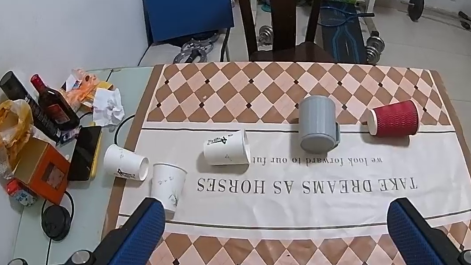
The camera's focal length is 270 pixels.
Question: If a printer prints this photo starting from its bottom edge, which of the white paper cup near 121,162 or the red paper cup near 396,120 gets printed first?
Answer: the white paper cup

Question: Once the image is turned upside down by a half-turn rotation, is the red paper cup near 396,120 on the right or left of the grey mug?
Answer: left

Question: Shove the red paper cup near 396,120 away from the grey mug: does it go right or left in this picture?
Answer: right

